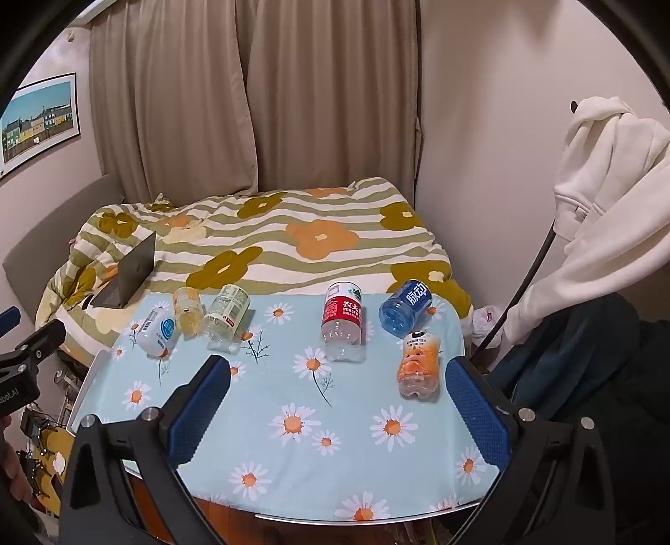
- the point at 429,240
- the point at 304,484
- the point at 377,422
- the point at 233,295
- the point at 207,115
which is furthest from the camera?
the point at 207,115

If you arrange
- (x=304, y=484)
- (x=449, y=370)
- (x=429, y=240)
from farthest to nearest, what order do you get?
(x=429, y=240)
(x=304, y=484)
(x=449, y=370)

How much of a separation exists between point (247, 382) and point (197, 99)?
1599 mm

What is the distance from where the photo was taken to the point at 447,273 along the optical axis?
669 mm

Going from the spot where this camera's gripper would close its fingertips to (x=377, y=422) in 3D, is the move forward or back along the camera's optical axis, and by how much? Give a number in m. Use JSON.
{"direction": "forward", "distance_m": 0.181}

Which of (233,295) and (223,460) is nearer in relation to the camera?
(223,460)

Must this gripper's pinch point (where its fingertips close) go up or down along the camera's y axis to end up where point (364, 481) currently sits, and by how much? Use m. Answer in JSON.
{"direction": "down", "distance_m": 0.204}

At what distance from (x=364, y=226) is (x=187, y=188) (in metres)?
1.274

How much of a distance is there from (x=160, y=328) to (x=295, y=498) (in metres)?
0.352

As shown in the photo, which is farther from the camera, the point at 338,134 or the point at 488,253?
the point at 338,134

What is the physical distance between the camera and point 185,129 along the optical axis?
118.5cm

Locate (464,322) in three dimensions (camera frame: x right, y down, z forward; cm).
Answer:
(32.6, 9.5, 59.0)

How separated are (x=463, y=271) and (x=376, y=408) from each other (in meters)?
0.867

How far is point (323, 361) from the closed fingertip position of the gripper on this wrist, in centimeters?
27.6

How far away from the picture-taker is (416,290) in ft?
1.386

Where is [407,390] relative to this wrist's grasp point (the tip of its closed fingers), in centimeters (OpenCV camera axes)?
(9.8, 10.8, 19.5)

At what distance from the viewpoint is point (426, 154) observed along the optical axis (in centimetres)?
124.1

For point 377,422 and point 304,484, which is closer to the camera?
point 304,484

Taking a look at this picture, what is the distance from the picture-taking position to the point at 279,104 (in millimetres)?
1223

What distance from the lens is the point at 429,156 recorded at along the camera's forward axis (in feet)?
3.974

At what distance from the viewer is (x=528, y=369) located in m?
0.254

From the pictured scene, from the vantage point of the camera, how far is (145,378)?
1.129 ft

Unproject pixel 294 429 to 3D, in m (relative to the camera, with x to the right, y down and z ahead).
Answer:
(-0.055, 0.194, 0.305)

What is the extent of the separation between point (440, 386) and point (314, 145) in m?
1.478

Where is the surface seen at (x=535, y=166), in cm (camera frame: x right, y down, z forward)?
(55.7, -33.1, 49.7)

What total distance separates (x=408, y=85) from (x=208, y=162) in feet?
4.208

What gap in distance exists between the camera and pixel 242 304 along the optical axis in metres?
0.435
